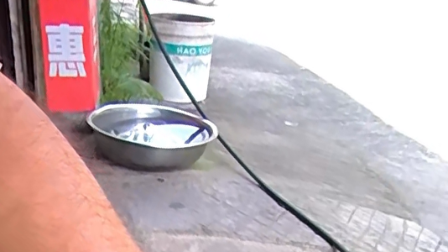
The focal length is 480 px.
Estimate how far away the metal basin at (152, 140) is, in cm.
133.5
